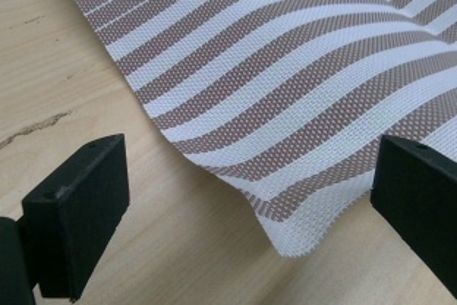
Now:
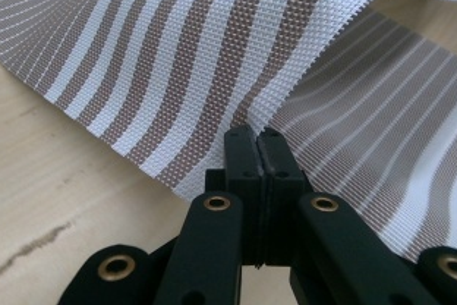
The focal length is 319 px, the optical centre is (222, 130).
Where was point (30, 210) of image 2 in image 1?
[31, 99]
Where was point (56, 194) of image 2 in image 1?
[58, 87]
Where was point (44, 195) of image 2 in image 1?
[46, 87]
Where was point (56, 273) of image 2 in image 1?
[55, 151]
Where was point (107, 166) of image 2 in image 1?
[110, 67]
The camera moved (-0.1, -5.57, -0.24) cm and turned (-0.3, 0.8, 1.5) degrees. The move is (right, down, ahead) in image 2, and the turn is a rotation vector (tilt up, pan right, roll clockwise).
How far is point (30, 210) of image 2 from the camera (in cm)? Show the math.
Match in image 1: (31, 99)
Lens distortion: small
Corrected for the turn = (31, 99) rotated by (0.3, -0.8, -1.5) degrees = (24, 102)
Disparity in y = 102 − 210 = -108 px
Pixels from centre = 102 − 130 = -28 px
Depth = (focal length × move down − pixels from centre × move ahead) ÷ disparity = (319 × (-5.57) − (-28) × (-0.24)) ÷ (-108) = (-1776.83 − 6.72) ÷ (-108) = -1783.55 ÷ (-108) = 16.5 cm
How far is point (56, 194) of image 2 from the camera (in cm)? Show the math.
Match in image 1: (58, 87)
Lens distortion: small
Corrected for the turn = (58, 87) rotated by (0.3, -0.8, -1.5) degrees = (51, 89)
Disparity in y = 89 − 194 = -105 px
Pixels from centre = 89 − 130 = -41 px
Depth = (focal length × move down − pixels from centre × move ahead) ÷ disparity = (319 × (-5.57) − (-41) × (-0.24)) ÷ (-105) = (-1776.83 − 9.84) ÷ (-105) = -1786.67 ÷ (-105) = 17.0 cm
